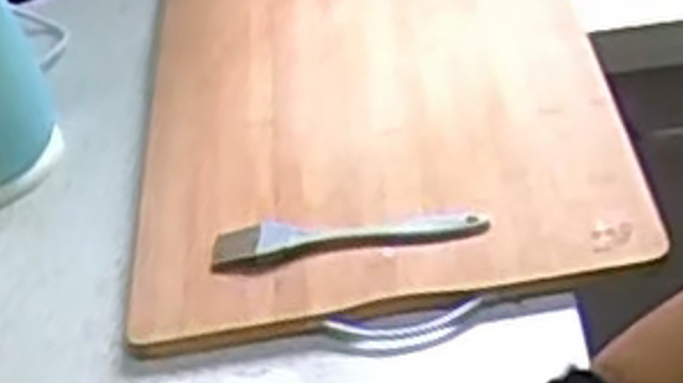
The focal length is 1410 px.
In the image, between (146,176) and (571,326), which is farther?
(146,176)

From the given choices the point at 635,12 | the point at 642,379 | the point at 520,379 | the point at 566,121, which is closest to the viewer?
the point at 642,379

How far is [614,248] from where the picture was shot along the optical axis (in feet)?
3.262

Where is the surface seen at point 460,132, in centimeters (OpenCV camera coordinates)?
(9.5, -4.7, 112.6)

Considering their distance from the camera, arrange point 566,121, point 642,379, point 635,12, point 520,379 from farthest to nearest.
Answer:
point 635,12, point 566,121, point 520,379, point 642,379

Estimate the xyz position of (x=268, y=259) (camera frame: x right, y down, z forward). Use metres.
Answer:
(-0.052, 0.049, 1.039)

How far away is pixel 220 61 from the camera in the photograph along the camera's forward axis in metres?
1.267

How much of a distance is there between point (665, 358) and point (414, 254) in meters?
0.611

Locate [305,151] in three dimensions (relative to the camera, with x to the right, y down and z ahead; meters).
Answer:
(-0.027, -0.031, 1.096)

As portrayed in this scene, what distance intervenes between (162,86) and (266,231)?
28.9cm

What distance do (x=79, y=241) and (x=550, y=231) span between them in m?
0.375

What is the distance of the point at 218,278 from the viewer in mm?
1033

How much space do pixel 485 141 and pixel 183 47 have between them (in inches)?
14.74

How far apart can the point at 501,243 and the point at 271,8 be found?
0.434 meters

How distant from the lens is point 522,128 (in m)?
1.121

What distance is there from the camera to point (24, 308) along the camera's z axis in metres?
1.074

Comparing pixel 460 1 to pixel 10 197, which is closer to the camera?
pixel 10 197

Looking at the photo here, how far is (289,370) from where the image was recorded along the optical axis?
3.187 feet

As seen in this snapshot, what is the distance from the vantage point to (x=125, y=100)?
51.21 inches

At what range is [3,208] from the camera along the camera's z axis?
3.845 ft

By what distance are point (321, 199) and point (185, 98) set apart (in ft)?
0.662

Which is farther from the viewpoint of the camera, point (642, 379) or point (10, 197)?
point (10, 197)

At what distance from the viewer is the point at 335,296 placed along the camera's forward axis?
0.989 metres
